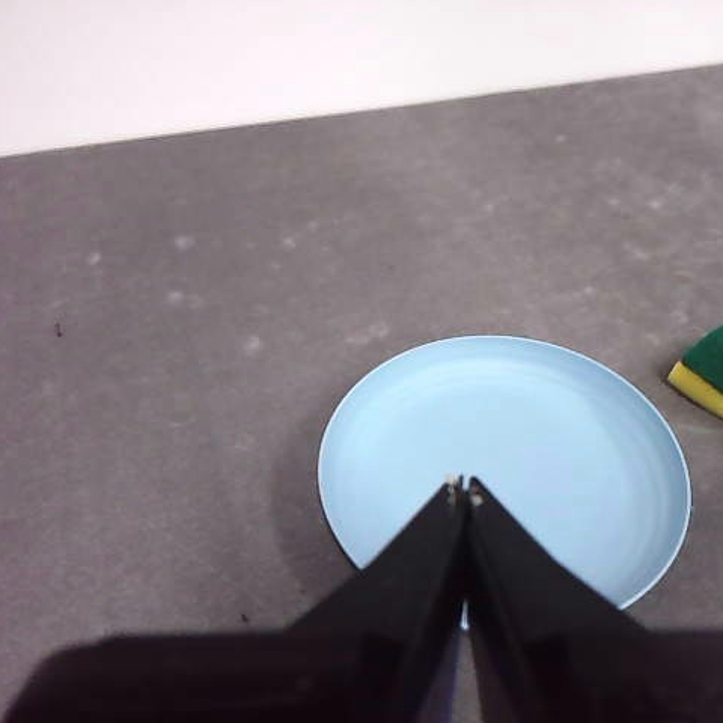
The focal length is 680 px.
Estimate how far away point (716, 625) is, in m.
0.341
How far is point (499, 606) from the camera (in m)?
0.086
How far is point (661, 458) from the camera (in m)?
0.397
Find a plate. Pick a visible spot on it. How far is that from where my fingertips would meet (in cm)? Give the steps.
Where the fingertips would meet: at (463, 500), depth: about 13.3 cm
Plate: at (574, 451), depth: about 41.0 cm
Ahead = object depth - fingertip depth = 41.0 - 13.3 = 27.7 cm
Right of the fingertips: about 6.7 cm
Down from the fingertips: about 2.6 cm
Straight-line distance = sqrt(ahead^2 + right^2 + down^2) = sqrt(27.7^2 + 6.7^2 + 2.6^2) = 28.6 cm
